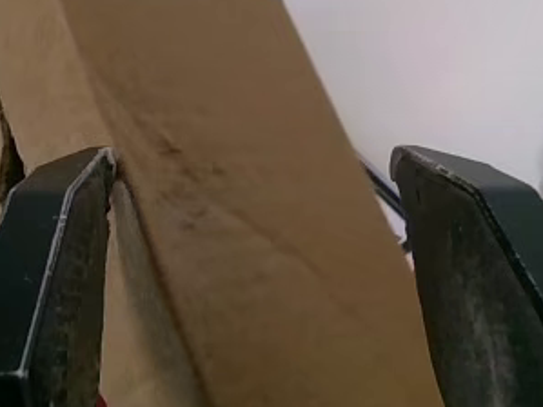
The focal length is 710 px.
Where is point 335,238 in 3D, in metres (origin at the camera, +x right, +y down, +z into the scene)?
(0.011, 0.006, 0.128)

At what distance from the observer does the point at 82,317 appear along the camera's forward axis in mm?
78

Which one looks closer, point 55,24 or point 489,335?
point 489,335

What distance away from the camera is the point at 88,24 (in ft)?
0.38

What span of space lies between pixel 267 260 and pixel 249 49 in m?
0.05

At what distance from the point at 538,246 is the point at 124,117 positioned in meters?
0.06

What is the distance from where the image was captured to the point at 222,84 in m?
0.13

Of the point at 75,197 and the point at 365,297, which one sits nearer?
the point at 75,197

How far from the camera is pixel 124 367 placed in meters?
0.11

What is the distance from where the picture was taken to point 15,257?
69 millimetres

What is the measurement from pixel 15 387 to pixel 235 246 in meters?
0.05

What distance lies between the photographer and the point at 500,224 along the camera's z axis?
0.243ft

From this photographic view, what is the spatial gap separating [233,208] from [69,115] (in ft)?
0.10

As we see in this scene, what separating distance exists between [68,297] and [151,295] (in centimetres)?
2.9

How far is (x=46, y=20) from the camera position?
117mm

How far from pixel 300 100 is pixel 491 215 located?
0.247 ft

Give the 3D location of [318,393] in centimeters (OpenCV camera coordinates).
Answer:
(0.7, 2.7, 10.6)

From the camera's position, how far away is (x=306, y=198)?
129 millimetres

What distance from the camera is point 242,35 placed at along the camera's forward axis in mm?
144

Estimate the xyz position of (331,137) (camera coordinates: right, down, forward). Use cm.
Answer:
(1.2, -1.4, 14.6)
